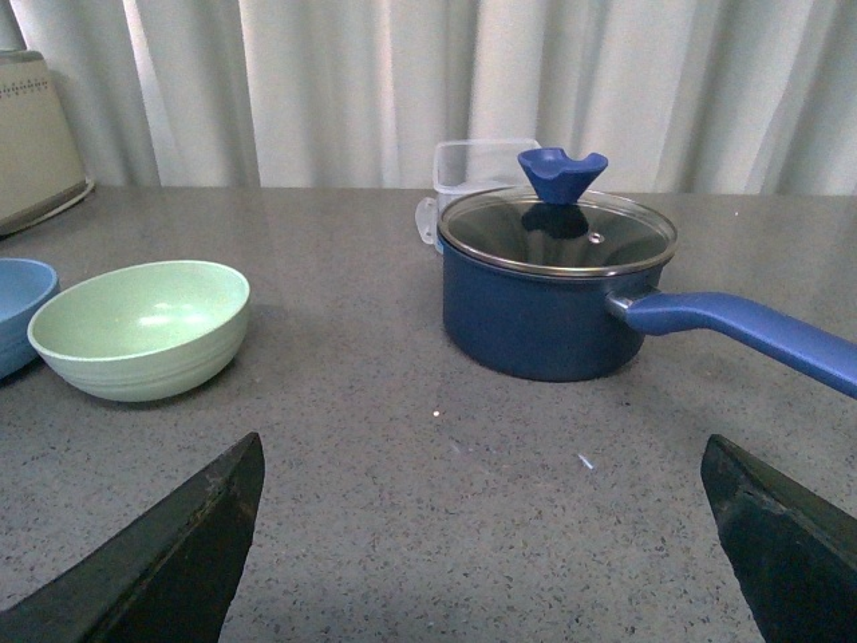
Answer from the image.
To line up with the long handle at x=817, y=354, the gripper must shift right.
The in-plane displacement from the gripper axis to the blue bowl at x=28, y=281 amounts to 318 mm left and 103 mm down.
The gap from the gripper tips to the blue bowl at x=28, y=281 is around 445 mm.
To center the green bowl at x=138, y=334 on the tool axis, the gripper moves 231 mm left and 137 mm down.
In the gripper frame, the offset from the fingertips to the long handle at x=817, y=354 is 167 mm right, 60 mm down and 126 mm forward.
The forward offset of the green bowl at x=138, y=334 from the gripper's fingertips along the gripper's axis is 271 mm.
